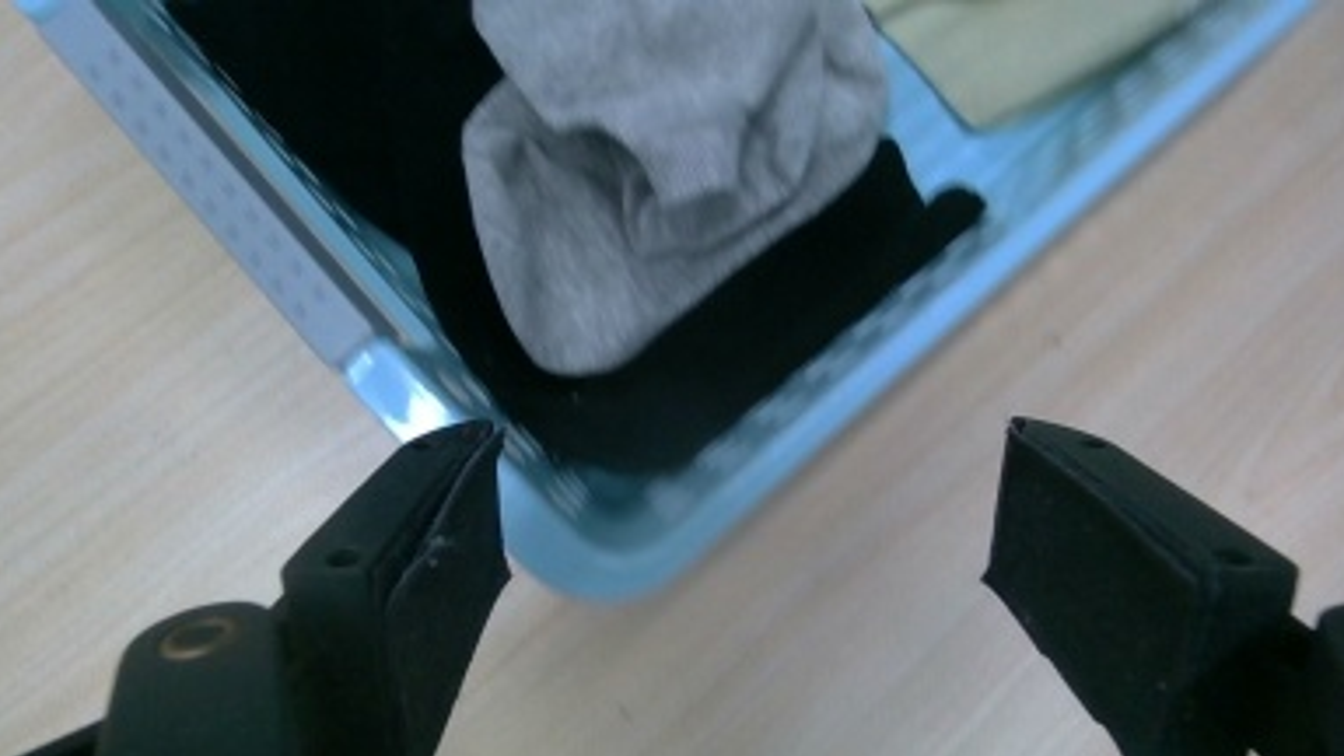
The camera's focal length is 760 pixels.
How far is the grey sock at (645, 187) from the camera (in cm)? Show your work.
Real span: about 10.1 cm
Endpoints: (470, 187), (841, 187)
Span in the image = 841 - 470 = 371 px
Distance = focal length * real span / span in the image = 760 * 10.1 / 371 = 20.7 cm
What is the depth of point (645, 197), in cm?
20.6
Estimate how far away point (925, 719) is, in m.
0.228
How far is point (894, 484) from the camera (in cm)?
23.0
